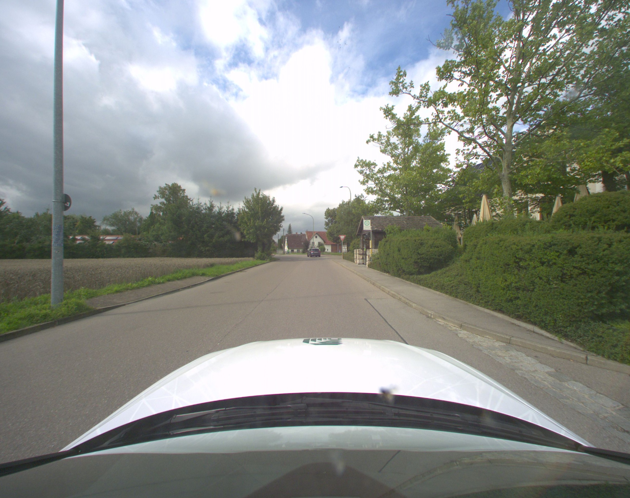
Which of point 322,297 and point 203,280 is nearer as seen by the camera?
point 322,297

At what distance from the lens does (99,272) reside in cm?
909

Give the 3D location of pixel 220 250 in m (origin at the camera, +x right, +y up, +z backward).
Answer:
(-13.74, -0.16, -34.68)

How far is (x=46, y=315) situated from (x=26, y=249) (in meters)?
40.2

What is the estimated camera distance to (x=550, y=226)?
4.74m

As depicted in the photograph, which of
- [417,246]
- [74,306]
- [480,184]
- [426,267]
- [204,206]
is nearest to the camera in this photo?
[74,306]

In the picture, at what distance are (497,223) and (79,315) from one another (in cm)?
1144

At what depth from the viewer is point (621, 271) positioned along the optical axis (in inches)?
120

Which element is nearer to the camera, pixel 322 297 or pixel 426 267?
pixel 322 297

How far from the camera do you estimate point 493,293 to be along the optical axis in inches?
185

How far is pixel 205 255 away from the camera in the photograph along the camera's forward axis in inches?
1352

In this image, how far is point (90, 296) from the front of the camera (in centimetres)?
724

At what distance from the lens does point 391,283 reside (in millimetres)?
9088

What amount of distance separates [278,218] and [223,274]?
20.0 meters

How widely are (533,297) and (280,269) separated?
637 inches

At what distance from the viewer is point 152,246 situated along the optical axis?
111 feet

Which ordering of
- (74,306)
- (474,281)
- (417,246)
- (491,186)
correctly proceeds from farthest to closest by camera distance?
1. (491,186)
2. (417,246)
3. (74,306)
4. (474,281)

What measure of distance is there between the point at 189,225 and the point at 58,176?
31.1m

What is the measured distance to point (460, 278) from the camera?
6488 millimetres

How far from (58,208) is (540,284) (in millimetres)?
9932

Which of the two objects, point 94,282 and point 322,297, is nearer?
point 322,297

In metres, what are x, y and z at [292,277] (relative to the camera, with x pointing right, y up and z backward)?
(-1.20, -1.53, -13.06)

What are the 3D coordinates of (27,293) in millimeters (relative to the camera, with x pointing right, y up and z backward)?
(-7724, -1185, -6526)
